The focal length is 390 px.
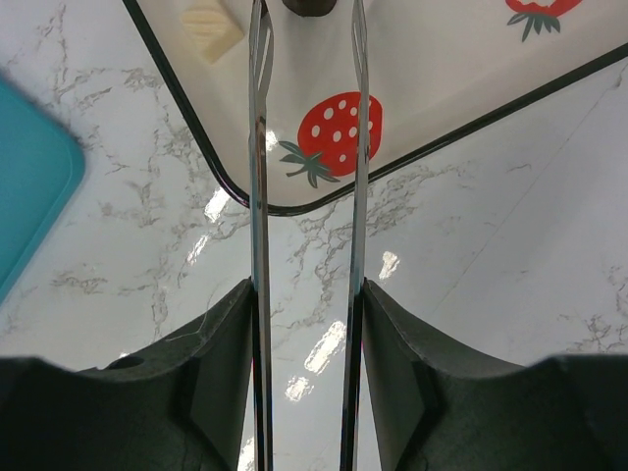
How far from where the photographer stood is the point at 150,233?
9.62 inches

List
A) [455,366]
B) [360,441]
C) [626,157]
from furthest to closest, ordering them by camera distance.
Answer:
[360,441], [626,157], [455,366]

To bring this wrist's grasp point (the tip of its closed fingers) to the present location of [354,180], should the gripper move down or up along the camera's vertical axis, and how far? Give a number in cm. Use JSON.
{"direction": "up", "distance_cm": 5.2}

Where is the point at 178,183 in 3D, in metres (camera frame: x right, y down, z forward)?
(-0.083, -0.033, 0.237)

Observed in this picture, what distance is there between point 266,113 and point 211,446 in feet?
0.598

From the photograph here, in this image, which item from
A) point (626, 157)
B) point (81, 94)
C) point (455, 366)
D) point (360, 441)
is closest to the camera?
point (455, 366)

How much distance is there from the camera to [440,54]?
20.8 cm

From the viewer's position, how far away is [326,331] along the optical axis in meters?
0.245

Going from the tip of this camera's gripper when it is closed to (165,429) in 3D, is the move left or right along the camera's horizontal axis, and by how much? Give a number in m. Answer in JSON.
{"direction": "left", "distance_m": 0.020}

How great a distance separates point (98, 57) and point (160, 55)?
5.0 centimetres

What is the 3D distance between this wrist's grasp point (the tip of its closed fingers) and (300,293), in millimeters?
95

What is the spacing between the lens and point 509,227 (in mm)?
224

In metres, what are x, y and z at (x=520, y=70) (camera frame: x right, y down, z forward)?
(0.113, -0.090, 0.206)

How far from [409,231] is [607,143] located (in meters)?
0.118

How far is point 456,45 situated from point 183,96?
152mm

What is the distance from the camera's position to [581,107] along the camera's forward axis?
21.0cm

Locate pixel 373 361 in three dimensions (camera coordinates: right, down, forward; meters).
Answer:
(0.019, 0.038, 0.117)

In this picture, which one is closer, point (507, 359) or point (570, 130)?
point (570, 130)

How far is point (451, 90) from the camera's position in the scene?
8.30 inches

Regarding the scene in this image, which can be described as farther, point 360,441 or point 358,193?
point 360,441

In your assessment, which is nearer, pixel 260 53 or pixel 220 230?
pixel 260 53

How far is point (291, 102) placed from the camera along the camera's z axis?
0.220m

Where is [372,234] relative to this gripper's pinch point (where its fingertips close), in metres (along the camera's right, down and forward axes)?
(0.038, -0.022, 0.083)

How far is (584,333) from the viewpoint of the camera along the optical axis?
231mm

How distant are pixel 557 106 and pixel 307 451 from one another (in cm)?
26.5

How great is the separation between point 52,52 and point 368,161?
20.2 cm

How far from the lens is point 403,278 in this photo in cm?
23.5
